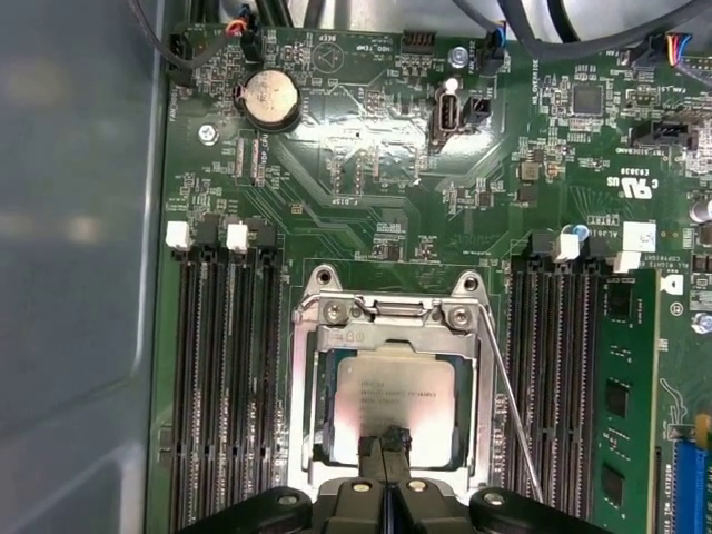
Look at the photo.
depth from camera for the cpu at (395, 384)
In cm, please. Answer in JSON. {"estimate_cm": 16.1}
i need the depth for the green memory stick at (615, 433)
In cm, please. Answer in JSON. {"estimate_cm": 15.4}
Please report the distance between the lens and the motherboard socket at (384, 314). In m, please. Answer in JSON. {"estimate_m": 0.164}
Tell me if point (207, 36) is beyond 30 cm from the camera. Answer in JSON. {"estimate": false}
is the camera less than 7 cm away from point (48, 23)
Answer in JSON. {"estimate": false}
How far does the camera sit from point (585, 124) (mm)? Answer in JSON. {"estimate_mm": 173}
